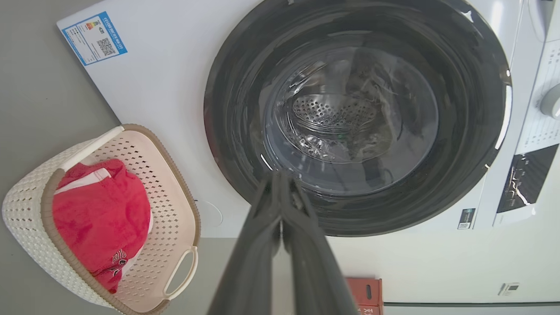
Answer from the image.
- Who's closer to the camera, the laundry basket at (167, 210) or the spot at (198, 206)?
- the laundry basket at (167, 210)
